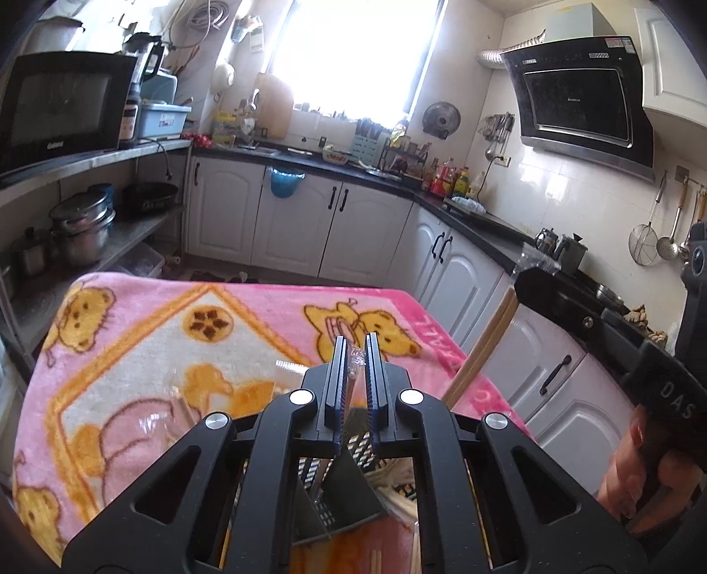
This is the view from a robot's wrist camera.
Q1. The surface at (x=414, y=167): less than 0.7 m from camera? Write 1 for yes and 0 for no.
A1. 0

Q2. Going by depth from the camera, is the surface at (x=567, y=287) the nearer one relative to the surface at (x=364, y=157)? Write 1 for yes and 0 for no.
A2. 1

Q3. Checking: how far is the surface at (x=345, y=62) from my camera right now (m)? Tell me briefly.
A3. The depth is 1.52 m.

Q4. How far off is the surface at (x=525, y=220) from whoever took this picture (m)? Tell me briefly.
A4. Its depth is about 1.30 m.

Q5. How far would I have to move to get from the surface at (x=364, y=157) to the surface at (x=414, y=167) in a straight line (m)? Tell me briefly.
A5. Approximately 0.36 m.

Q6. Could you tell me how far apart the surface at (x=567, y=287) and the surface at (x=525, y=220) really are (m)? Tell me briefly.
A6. 1.54 m

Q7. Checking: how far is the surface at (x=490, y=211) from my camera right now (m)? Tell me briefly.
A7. Around 1.58 m.

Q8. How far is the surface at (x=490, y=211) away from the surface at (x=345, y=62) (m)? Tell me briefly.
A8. Looks like 1.50 m.

